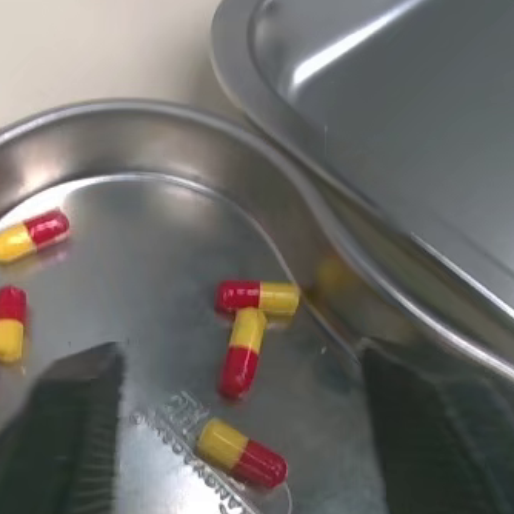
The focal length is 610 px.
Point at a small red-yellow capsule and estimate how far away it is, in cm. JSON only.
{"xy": [248, 320], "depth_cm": 14.4}
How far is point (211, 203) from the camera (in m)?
0.161
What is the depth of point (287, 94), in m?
0.183
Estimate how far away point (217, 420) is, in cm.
13.5
